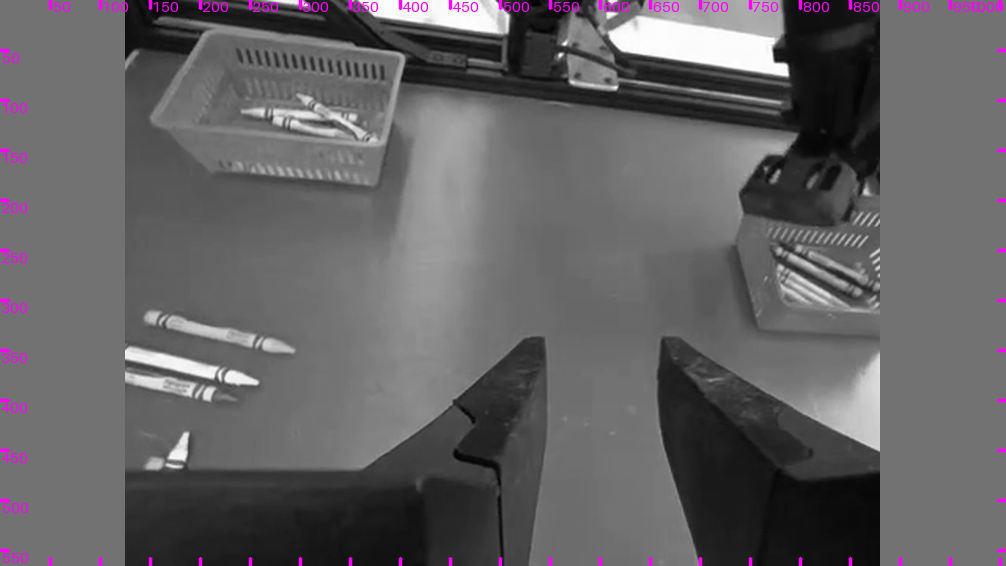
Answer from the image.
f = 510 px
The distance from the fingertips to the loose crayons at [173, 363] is 12.4in.
